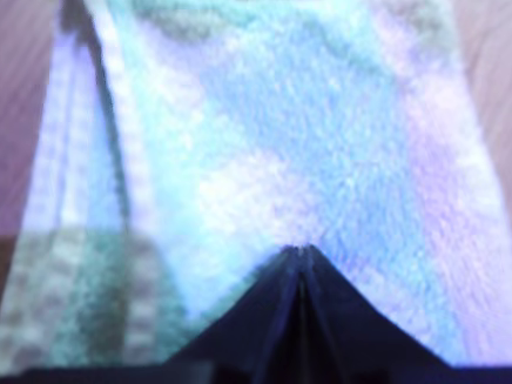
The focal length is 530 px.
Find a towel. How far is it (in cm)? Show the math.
Location: (221, 129)
Edges: (32, 177), (491, 164)
Span in pixels = √((491 - 32)² + (177 - 164)²) = 459 px
Actual span ≈ 14.3 cm
Depth = focal length · actual span / span in pixels = 530 · 14.3 / 459 = 16.5 cm
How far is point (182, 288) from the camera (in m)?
0.138
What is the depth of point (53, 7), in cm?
17.1
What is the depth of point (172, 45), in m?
0.173
